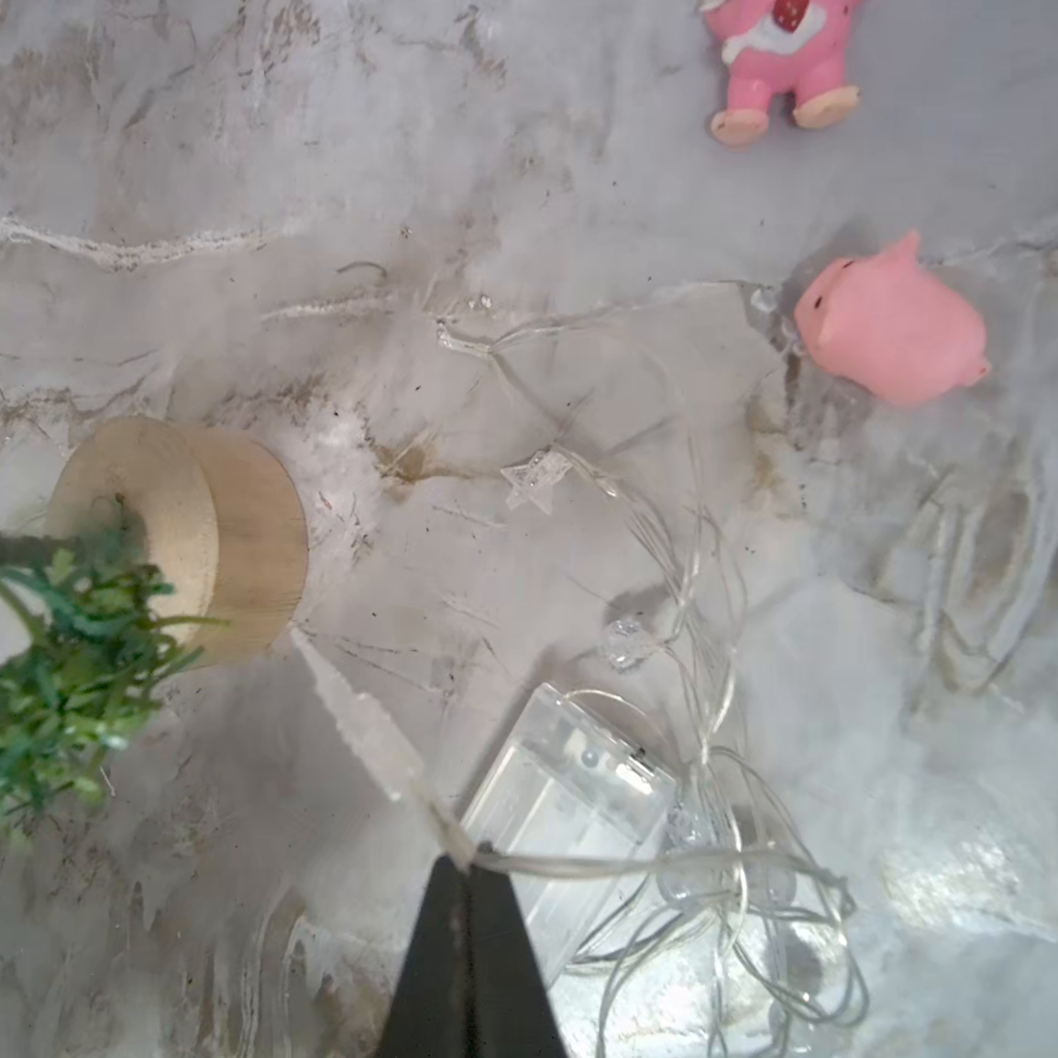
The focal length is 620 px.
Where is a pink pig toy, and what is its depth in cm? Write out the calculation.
Pixel: (893, 331)
Endpoints: (863, 256), (919, 403)
Size in the image = √((919 − 863)² + (403 − 256)²) = 157 px
Actual size ≈ 3.9 cm
Distance from the camera = focal length × actual size / size in the image = 620 × 3.9 / 157 = 15.4 cm
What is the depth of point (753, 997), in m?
0.189
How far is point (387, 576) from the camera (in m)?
0.246
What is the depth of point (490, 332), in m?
0.232
